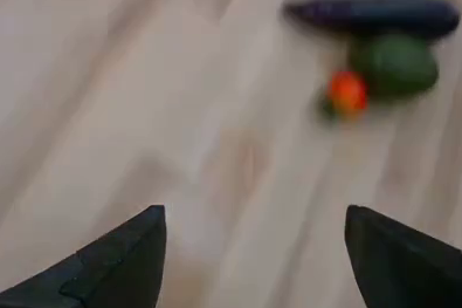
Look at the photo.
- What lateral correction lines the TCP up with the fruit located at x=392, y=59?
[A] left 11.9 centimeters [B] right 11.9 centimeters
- [B]
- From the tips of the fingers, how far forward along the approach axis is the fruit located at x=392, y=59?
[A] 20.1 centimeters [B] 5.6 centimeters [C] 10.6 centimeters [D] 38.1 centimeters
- [A]
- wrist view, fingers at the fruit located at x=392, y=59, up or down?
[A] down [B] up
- [B]
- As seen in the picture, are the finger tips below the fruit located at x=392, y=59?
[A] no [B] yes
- [B]
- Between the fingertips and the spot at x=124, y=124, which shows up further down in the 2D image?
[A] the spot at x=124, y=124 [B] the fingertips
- [B]
